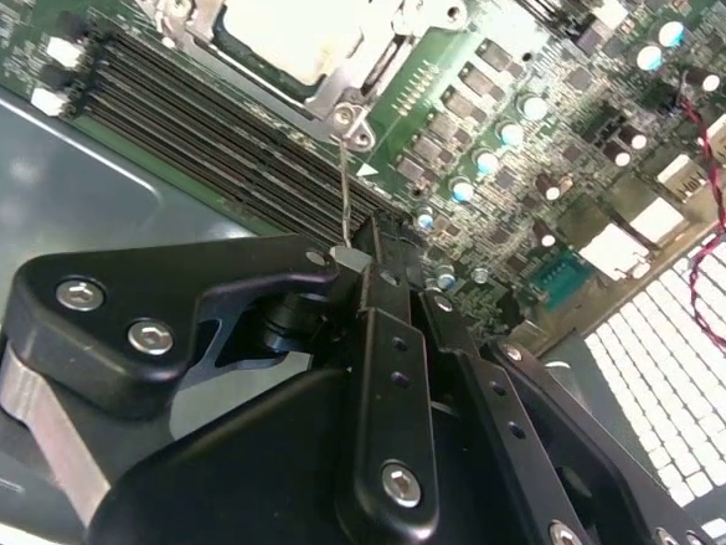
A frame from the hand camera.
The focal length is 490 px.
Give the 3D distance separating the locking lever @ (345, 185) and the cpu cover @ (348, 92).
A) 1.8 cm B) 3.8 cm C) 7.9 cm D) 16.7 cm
B) 3.8 cm
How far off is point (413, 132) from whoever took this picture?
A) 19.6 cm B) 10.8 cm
A) 19.6 cm
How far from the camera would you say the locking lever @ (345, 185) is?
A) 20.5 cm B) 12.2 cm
A) 20.5 cm
